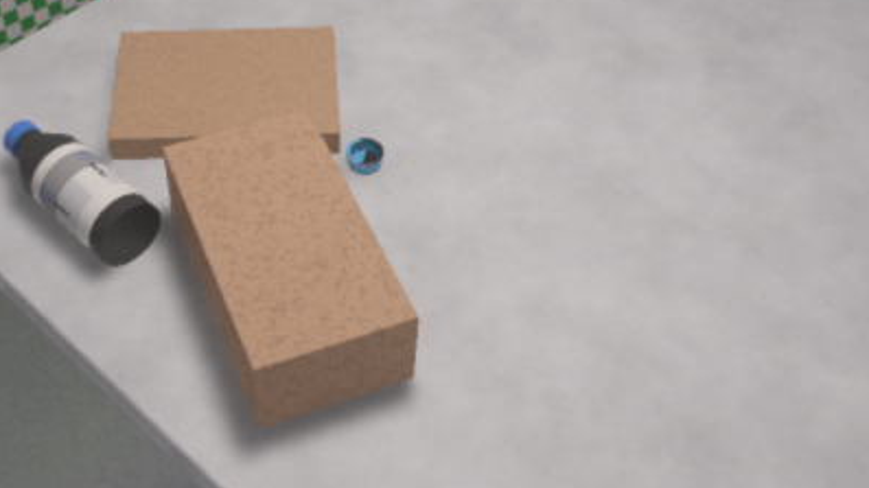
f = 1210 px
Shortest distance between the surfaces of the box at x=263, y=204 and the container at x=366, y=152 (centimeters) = 3.1
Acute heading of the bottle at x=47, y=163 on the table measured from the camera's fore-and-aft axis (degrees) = 52
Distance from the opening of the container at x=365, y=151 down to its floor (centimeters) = 1.1
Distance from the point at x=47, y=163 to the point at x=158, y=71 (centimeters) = 15.6
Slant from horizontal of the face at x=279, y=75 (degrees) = 0
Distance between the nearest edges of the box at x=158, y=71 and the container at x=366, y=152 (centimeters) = 0.7
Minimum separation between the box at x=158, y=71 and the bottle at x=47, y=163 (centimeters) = 2.3
